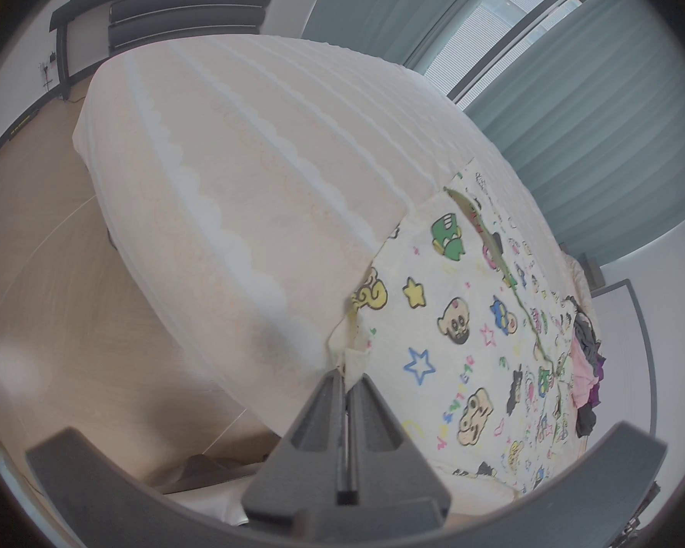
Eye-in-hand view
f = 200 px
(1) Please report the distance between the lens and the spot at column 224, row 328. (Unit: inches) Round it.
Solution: 4 inches
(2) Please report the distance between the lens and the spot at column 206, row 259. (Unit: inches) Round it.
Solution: 4 inches
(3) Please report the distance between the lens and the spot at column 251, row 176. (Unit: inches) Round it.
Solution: 5 inches
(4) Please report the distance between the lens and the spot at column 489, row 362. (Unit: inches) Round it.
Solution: 6 inches
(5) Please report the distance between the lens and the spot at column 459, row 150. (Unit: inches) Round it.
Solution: 14 inches
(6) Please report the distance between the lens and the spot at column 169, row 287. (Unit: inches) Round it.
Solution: 3 inches
